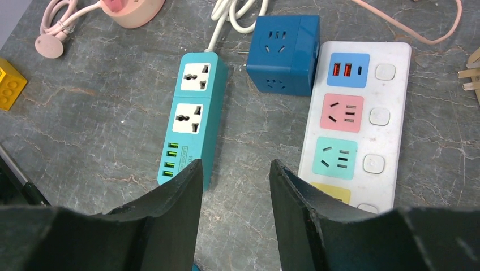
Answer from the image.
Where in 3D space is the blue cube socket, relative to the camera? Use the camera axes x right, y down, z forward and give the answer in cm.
[4.0, -7.4, 21.9]
